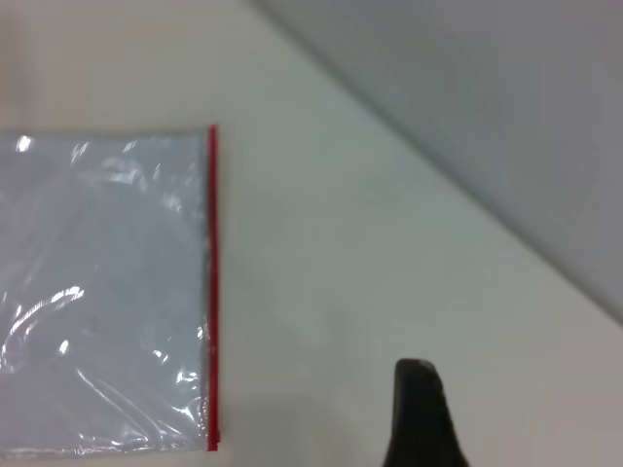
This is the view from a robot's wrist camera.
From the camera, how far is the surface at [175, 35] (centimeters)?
69.4 cm
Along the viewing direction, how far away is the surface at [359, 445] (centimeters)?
60.8 cm
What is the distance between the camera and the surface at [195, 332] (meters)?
0.606 m
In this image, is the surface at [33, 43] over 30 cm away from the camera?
yes
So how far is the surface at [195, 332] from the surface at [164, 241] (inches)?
4.0 in
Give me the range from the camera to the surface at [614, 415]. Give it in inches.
26.3 in
